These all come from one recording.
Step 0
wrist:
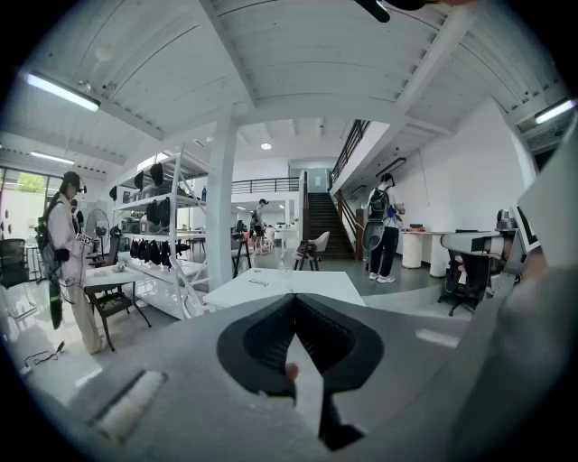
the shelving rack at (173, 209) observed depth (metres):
1.05
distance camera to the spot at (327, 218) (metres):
4.96
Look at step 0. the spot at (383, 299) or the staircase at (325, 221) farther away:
staircase at (325, 221)
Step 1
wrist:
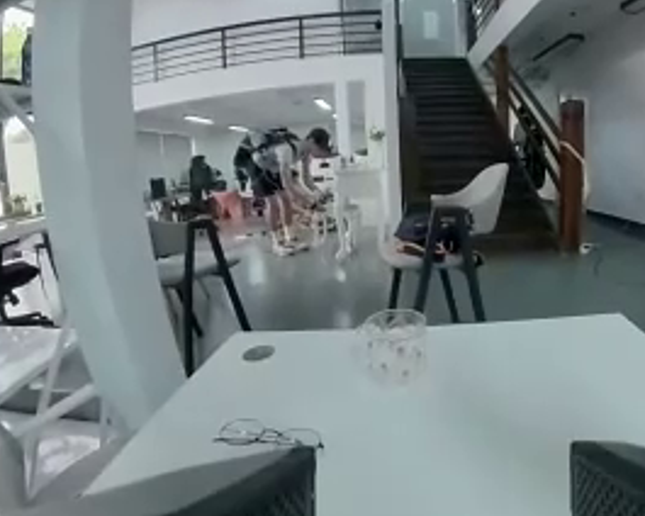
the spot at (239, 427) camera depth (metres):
0.47
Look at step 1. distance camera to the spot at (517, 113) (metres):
3.60
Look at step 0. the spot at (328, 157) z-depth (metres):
6.73
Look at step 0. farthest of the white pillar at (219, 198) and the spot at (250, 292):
white pillar at (219, 198)
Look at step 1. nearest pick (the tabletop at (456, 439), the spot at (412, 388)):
tabletop at (456, 439)
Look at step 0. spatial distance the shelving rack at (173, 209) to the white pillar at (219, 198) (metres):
0.52
